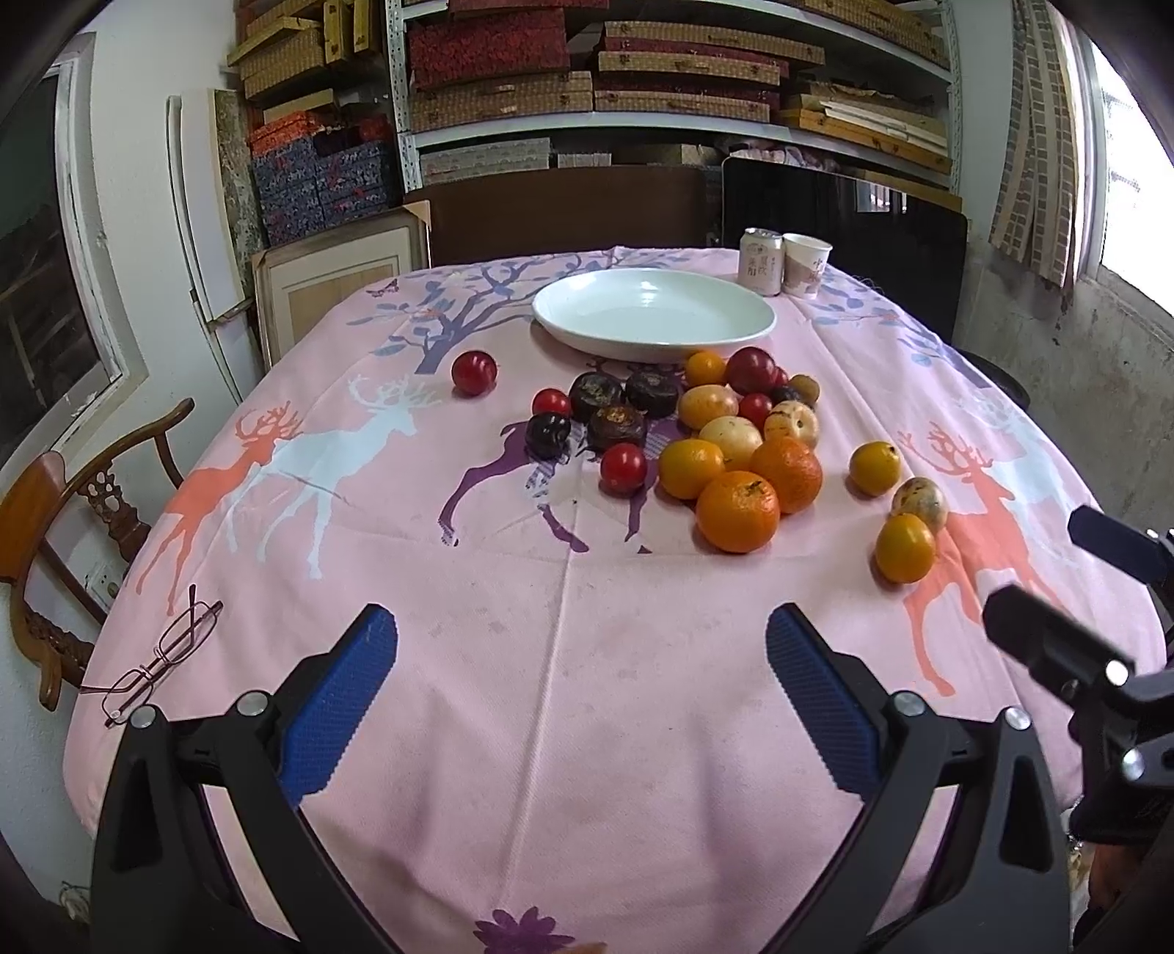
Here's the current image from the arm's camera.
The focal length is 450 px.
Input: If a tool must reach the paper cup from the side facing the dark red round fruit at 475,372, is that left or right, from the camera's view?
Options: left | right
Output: left
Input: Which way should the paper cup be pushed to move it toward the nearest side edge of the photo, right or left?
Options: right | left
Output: right
